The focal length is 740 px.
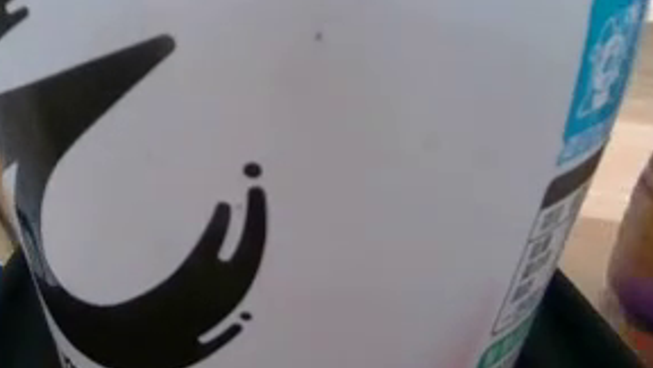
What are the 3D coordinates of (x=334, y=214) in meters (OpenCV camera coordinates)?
(0.000, 0.003, 0.065)

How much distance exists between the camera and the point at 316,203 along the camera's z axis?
6.4 centimetres

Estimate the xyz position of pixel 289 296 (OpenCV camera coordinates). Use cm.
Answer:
(-0.4, 1.0, 6.8)

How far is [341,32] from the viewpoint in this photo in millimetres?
58

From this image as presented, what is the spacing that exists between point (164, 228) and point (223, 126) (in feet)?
0.038

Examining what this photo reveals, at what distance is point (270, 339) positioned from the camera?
6.9cm

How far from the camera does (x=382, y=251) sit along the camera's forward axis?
2.63 inches

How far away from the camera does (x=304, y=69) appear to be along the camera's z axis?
5.9 cm

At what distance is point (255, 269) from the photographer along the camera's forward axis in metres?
0.067

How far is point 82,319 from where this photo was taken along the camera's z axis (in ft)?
0.246

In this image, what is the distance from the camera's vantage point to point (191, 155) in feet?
0.206

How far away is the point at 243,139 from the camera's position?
0.062 meters

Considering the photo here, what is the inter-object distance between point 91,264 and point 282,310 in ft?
0.064

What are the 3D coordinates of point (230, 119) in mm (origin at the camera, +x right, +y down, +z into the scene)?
(-8, -5, 61)
